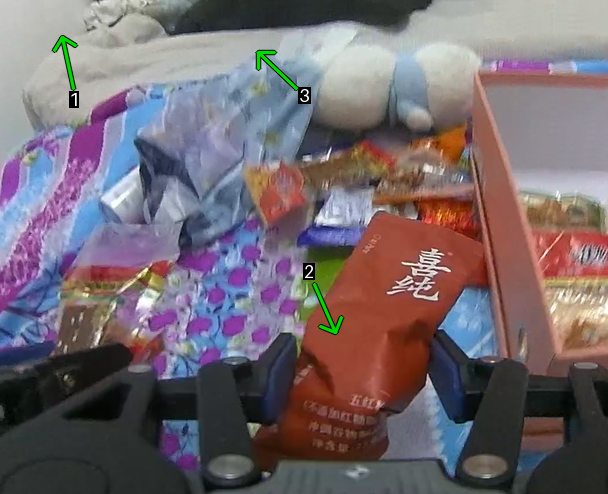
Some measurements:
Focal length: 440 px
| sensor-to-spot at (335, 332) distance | 13.6 cm. |
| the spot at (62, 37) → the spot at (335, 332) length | 181.5 cm. |
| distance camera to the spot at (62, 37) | 139.4 cm. |
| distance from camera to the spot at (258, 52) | 66.4 cm. |
